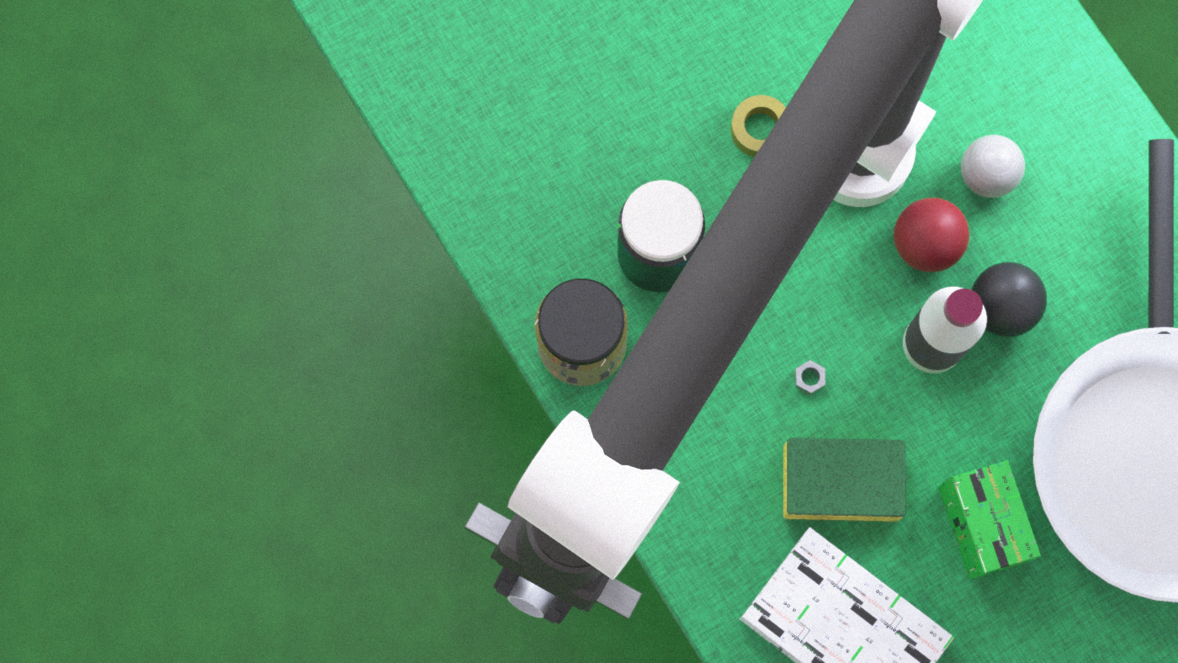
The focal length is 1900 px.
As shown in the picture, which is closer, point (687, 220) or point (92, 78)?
point (687, 220)

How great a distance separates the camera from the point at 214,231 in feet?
8.650

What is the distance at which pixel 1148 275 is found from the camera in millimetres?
1683

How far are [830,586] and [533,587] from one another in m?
0.334

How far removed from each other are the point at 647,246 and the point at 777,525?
27.9 cm

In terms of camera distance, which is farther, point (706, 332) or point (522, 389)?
point (522, 389)

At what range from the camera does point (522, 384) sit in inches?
101.93

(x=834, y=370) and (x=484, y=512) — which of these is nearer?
(x=484, y=512)

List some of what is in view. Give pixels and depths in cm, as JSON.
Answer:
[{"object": "bottle", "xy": [944, 329], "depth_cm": 159.1}]

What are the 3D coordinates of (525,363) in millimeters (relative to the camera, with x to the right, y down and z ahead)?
(-57, 28, 1714)

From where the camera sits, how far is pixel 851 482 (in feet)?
5.413

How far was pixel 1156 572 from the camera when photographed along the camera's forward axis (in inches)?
65.66

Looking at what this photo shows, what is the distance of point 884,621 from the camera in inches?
64.11

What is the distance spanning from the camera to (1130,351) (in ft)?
5.535

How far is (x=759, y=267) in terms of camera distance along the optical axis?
116.2 centimetres

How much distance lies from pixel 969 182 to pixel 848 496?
0.308 metres

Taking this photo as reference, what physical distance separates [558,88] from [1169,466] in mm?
648

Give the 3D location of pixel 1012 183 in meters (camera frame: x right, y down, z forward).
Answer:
(0.379, -0.132, 1.703)
